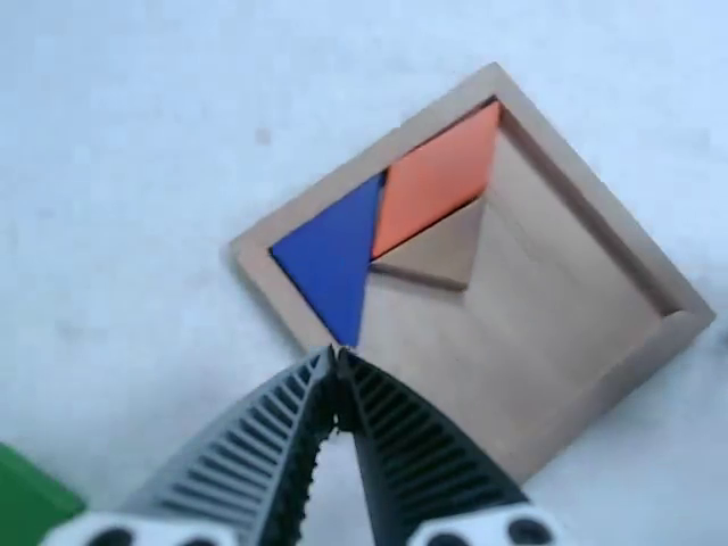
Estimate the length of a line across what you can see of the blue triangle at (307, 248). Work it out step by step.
Actual span ≈ 3.3 cm
Endpoints: (274, 243), (369, 259)
Span in the image = √((369 - 274)² + (259 - 243)²) = 96 px
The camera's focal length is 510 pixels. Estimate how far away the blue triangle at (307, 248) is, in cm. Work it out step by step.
Depth = focal length · actual span / span in the image = 510 · 3.3 / 96 = 17.5 cm
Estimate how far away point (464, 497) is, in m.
0.082
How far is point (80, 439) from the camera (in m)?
0.171
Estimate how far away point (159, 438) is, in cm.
17.0
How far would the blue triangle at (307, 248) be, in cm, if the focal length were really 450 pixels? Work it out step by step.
Depth = focal length · actual span / span in the image = 450 · 3.3 / 96 = 15.5 cm
